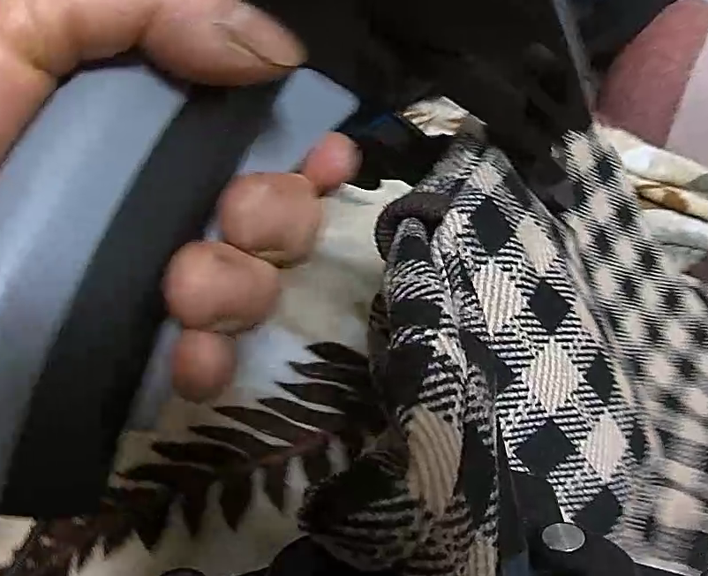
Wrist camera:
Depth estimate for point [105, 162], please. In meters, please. 0.078 meters
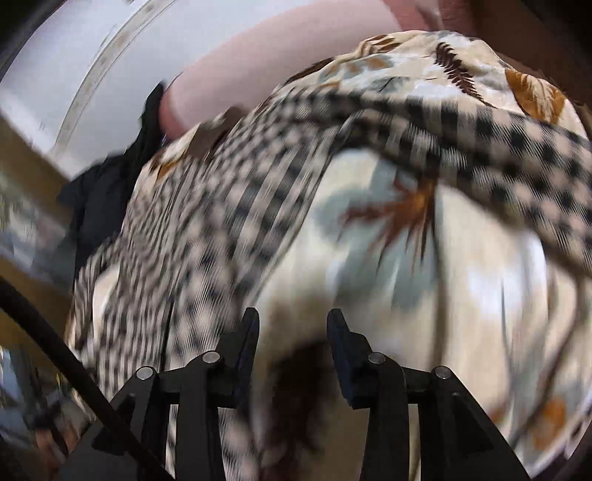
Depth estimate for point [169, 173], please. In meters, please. 0.481 meters
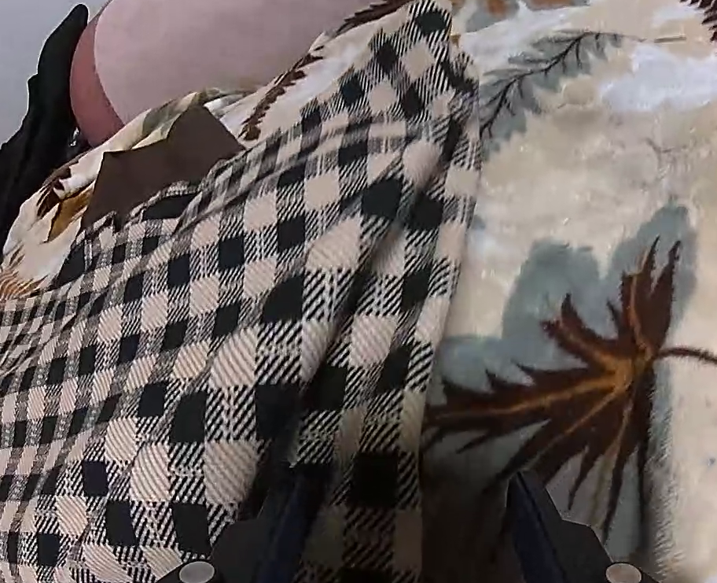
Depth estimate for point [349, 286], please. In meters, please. 0.142 meters
